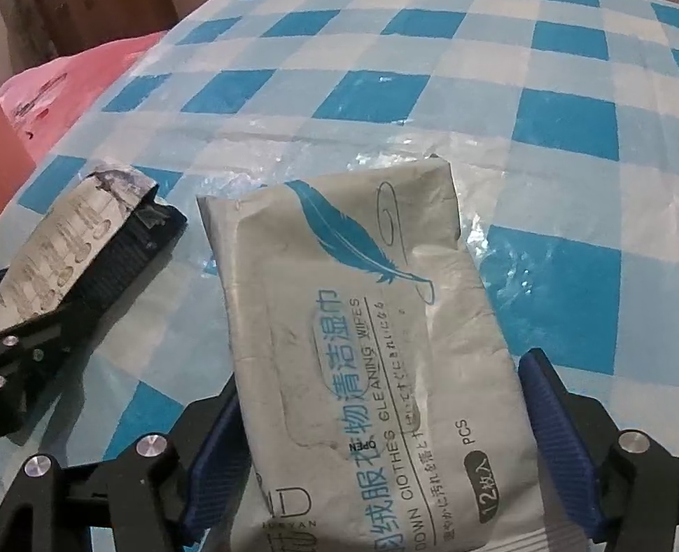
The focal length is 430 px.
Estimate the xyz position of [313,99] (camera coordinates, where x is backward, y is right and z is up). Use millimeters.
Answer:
(-250, -18, 108)

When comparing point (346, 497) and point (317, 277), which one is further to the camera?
point (317, 277)

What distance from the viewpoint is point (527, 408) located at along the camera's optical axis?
0.322 feet

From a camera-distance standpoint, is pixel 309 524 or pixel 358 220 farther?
pixel 358 220

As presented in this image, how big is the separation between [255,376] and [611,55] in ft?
0.986

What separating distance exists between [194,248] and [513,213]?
146 mm

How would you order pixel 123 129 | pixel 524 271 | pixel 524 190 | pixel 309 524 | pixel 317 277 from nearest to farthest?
pixel 309 524 < pixel 317 277 < pixel 524 271 < pixel 524 190 < pixel 123 129

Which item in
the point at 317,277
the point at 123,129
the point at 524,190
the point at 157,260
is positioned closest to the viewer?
the point at 317,277

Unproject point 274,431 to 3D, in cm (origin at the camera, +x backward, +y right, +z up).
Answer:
(-8.5, -1.4, -3.2)

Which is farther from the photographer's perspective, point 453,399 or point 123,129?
point 123,129

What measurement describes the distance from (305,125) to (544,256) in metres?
0.150

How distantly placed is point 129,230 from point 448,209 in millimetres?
144

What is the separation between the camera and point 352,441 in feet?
0.289

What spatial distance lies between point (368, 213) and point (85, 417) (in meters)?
0.149

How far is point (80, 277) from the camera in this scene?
172 millimetres

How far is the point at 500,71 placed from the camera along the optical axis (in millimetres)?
232

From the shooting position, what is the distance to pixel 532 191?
0.173 m

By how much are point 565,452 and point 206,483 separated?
2.80 inches

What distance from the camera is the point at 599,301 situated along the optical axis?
138 millimetres

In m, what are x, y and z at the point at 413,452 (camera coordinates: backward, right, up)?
(-0.088, 0.015, -0.039)

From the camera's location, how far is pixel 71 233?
0.186 meters

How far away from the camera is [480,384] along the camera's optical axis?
9.9 centimetres

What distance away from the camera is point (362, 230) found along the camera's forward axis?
119 millimetres
